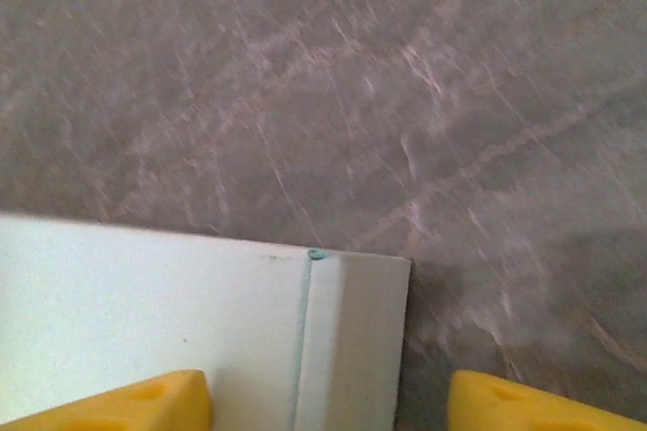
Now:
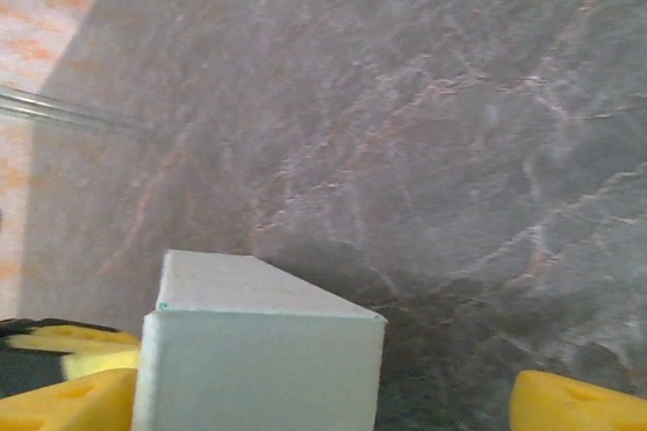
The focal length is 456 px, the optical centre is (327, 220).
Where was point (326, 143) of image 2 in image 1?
[188, 116]
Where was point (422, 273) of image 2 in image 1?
hidden
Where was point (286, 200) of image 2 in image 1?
[139, 182]
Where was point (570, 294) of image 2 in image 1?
[446, 274]
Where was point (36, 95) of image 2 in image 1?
out of view
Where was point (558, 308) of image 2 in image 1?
[434, 289]
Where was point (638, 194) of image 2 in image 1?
[509, 170]
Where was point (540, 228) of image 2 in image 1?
[417, 206]
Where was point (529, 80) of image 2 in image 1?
[406, 53]
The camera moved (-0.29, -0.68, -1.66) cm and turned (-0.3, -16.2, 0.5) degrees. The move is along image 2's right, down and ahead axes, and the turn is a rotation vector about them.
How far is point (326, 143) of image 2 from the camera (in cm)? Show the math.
In image 1: (188, 116)
Lens distortion: small
With the camera's turn undone = (188, 116) rotated by (0.3, 16.2, -0.5) degrees = (320, 119)
Shift in y = 119 - 143 = -24 px
Pixels from centre = 119 - 220 = -101 px
Depth = (focal length * move down - pixels from centre * move ahead) / shift = (456 * (-0.68) - (-101) * (-1.66)) / (-24) = (-310.08 - 167.66) / (-24) = -477.74 / (-24) = 19.9 cm
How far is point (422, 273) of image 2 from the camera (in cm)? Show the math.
In image 1: hidden, so can't triangulate
Depth ~ 15.2 cm
